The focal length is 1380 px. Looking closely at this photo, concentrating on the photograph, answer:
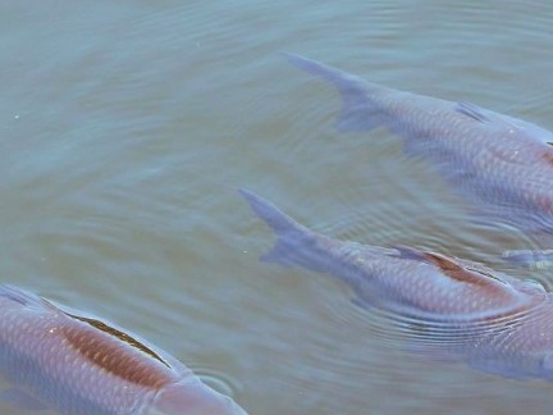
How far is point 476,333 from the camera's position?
6574 millimetres

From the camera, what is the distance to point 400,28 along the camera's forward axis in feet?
30.7

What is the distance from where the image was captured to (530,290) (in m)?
6.73

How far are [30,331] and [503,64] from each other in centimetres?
391

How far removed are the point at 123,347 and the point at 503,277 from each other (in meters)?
1.94

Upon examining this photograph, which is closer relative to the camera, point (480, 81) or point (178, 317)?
point (178, 317)

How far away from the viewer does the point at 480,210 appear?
766 centimetres

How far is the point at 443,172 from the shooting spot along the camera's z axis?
7.84 metres

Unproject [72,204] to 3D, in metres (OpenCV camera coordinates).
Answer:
(-1.19, -0.02, 8.07)

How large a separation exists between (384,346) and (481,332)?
0.54 meters

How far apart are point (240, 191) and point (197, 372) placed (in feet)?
4.91

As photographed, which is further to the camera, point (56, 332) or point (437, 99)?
point (437, 99)

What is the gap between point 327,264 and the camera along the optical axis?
7.21m

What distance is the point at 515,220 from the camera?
7.50 metres

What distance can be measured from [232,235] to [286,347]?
1026mm

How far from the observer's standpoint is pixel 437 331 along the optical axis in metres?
6.73

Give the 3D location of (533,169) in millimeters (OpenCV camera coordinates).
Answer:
(1380, -203, 7408)

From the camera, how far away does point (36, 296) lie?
6.82 m

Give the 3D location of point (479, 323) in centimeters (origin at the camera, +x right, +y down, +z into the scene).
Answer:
(97, 55, 660)

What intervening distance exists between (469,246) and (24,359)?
8.24 ft

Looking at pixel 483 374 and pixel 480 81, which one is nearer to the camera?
pixel 483 374
